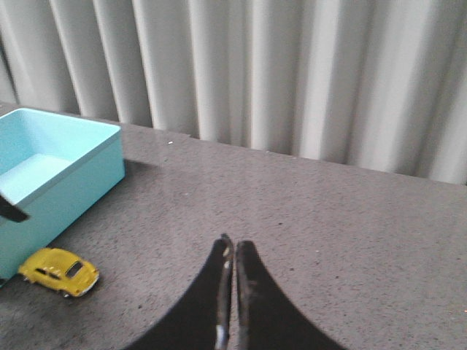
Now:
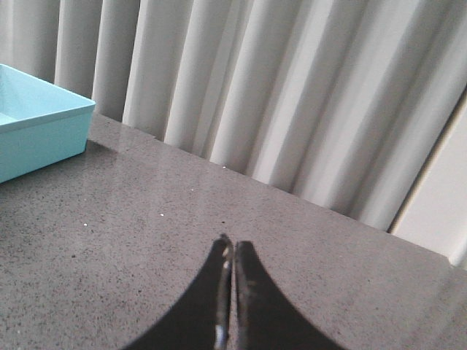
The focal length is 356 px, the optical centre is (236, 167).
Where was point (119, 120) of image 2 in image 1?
[150, 126]
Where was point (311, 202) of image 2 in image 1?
[372, 169]
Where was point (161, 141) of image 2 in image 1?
[197, 138]
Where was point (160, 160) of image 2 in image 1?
[201, 164]
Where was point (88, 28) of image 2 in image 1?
[94, 41]
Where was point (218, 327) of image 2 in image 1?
on the gripper
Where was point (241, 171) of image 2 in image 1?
[287, 152]
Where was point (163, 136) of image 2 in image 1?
[198, 132]
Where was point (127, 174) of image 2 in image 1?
[171, 191]
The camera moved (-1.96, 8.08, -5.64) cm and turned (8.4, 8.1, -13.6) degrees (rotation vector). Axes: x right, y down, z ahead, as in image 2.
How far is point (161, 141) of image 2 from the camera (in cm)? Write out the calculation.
Same point in image 1: (197, 138)
Lens distortion: small
With the camera's turn undone = (197, 138) rotated by (-8.4, -8.1, 13.6) degrees = (147, 175)
Shift in y = 175 - 141 = 34 px
Pixels from centre = 175 - 167 = 8 px
Depth = (focal length * move down - pixels from centre * move ahead) / shift = (356 * 8.08 - 8 * (-5.64)) / 34 = (2876.48 - (-45.12)) / 34 = 2921.6 / 34 = 85.9 cm
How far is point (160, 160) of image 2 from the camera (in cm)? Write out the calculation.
Same point in image 1: (201, 164)
Lens distortion: small
With the camera's turn undone = (201, 164) rotated by (-8.4, -8.1, 13.6) degrees = (144, 202)
Shift in y = 202 - 160 = 42 px
Pixels from centre = 202 - 167 = 35 px
Depth = (focal length * move down - pixels from centre * move ahead) / shift = (356 * 8.08 - 35 * (-5.64)) / 42 = (2876.48 - (-197.4)) / 42 = 3073.88 / 42 = 73.2 cm
